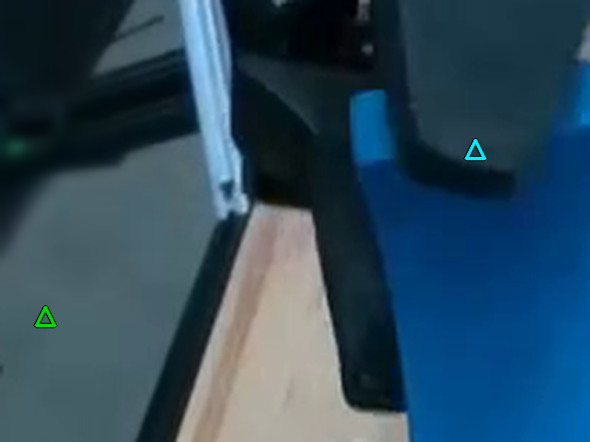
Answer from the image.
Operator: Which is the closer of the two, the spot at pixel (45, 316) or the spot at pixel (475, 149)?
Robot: The spot at pixel (475, 149)
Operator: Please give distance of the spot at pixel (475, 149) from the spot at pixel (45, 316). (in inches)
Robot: 91.9 inches
